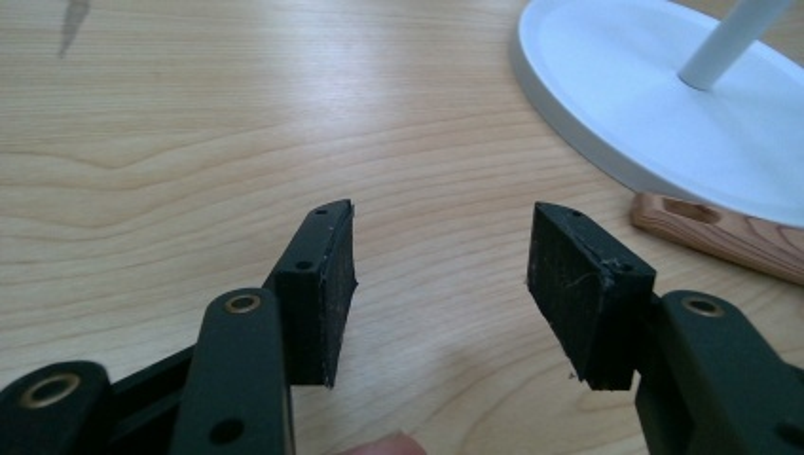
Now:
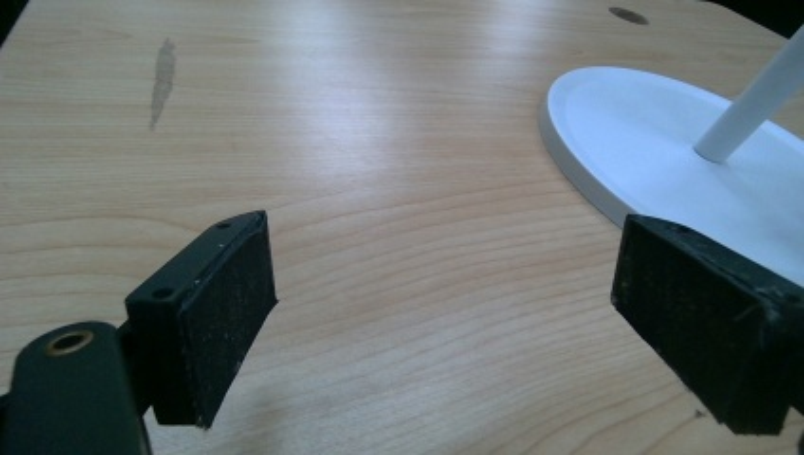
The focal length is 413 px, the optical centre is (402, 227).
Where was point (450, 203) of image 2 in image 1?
[400, 136]
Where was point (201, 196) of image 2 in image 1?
[116, 130]
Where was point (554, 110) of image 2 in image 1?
[526, 35]
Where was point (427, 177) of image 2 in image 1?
[377, 107]
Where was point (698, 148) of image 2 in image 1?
[682, 75]
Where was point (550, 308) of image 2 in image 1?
[502, 245]
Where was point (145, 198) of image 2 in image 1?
[49, 132]
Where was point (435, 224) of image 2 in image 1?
[381, 158]
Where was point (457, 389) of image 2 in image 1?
[389, 331]
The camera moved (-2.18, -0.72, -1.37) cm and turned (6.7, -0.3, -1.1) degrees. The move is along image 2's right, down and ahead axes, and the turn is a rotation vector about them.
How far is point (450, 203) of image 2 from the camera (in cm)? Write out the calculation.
Same point in image 1: (400, 136)
Lens distortion: small
Corrected for the turn = (400, 136) rotated by (-6.7, 0.3, 1.1) degrees = (403, 186)
Disparity in x = 403 - 450 = -47 px
Pixels from centre = 403 - 402 = 1 px
Depth = (focal length × move right - pixels from centre × move ahead) / disparity = (413 × (-2.18) - 1 × (-1.37)) / (-47) = (-900.34 - (-1.37)) / (-47) = -898.97 / (-47) = 19.1 cm
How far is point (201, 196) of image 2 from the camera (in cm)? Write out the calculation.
Same point in image 1: (116, 130)
Lens distortion: small
Corrected for the turn = (116, 130) rotated by (-6.7, 0.3, 1.1) degrees = (127, 175)
Disparity in x = 127 - 201 = -74 px
Pixels from centre = 127 - 402 = -275 px
Depth = (focal length × move right - pixels from centre × move ahead) / disparity = (413 × (-2.18) - (-275) × (-1.37)) / (-74) = (-900.34 - 376.75) / (-74) = -1277.09 / (-74) = 17.3 cm
